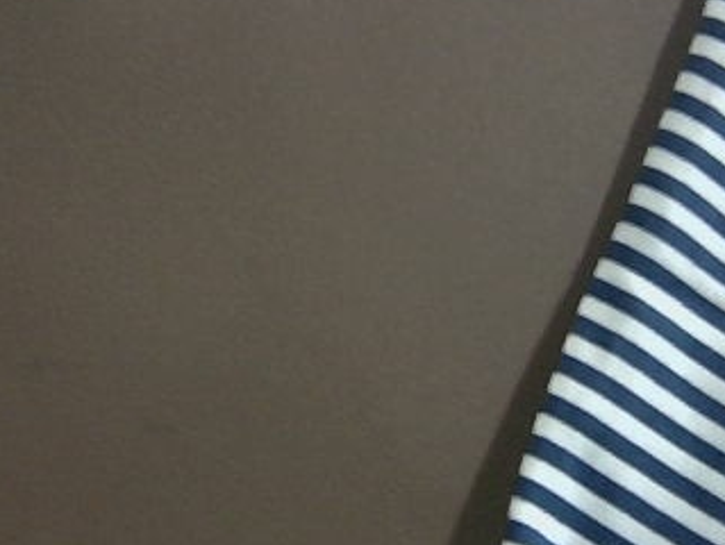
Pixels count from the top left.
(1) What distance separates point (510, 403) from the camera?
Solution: 17.3 centimeters
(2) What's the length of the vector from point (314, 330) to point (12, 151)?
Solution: 5.9 centimeters
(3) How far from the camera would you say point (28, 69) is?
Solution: 18.1 centimeters
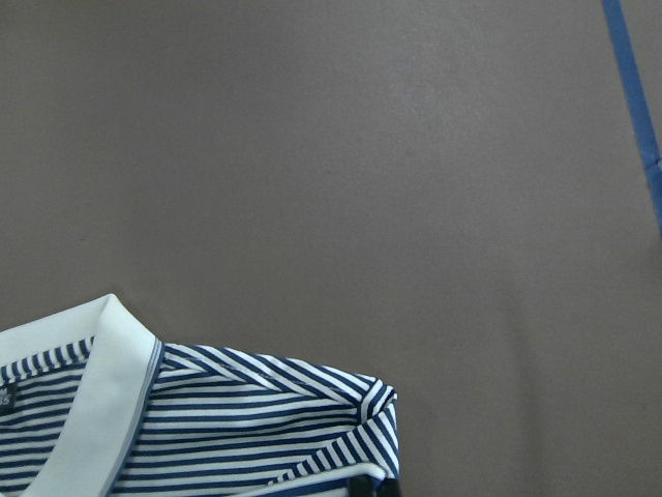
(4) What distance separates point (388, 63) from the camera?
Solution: 28.5 centimeters
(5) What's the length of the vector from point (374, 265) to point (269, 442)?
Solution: 10.9 centimeters
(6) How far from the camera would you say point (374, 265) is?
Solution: 26.6 centimeters
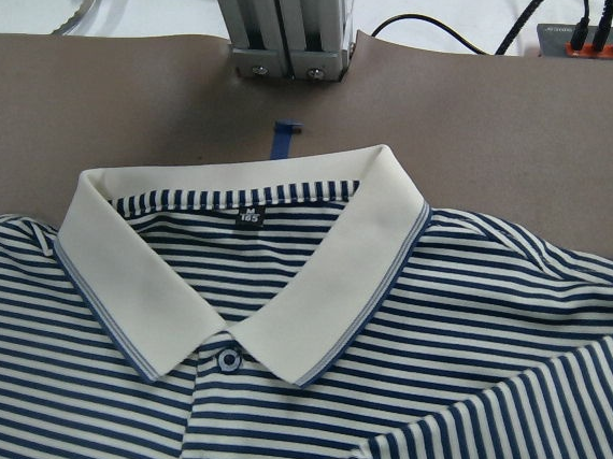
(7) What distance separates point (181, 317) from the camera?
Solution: 23.9 centimeters
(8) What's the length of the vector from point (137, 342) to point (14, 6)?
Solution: 43.7 centimeters
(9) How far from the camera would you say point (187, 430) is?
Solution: 22.3 centimeters
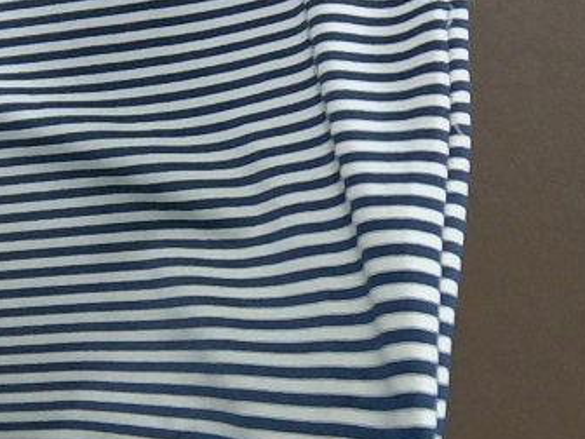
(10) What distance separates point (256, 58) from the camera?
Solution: 22.2 centimeters
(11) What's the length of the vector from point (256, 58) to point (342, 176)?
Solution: 5.0 centimeters
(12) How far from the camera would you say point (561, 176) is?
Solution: 23.4 centimeters
